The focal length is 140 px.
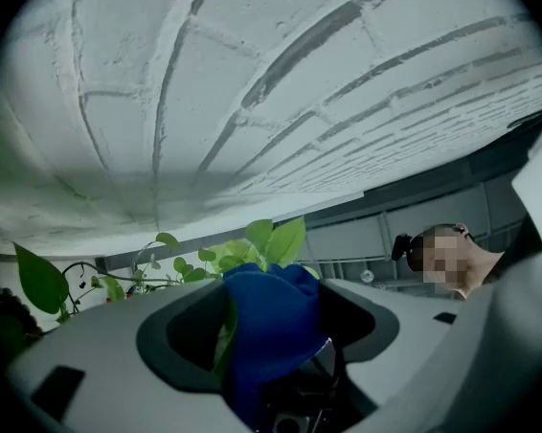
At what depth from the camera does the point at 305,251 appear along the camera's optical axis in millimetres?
2672

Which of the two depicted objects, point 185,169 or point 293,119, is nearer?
point 293,119

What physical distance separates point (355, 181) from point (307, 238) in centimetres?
196.9

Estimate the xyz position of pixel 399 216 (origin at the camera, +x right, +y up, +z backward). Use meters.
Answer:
(1.644, -0.011, -1.486)

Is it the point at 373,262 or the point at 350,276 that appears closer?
the point at 373,262

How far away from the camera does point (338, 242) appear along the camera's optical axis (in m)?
2.175

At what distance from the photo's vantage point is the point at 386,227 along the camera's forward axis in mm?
1606

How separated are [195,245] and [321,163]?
8.112 ft

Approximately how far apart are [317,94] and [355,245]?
2.293 meters

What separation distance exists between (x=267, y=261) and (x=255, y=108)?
430mm

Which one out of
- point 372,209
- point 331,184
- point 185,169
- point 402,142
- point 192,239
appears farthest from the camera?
point 192,239

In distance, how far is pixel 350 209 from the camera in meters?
2.251

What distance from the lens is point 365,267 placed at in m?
2.200

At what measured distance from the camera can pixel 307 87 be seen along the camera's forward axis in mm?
103

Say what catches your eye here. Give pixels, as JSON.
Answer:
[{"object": "cloth", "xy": [270, 330]}]

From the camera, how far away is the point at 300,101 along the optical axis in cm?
12.0

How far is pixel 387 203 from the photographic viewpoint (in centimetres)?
179.3

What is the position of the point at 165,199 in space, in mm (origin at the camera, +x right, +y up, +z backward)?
(-236, 35, -282)
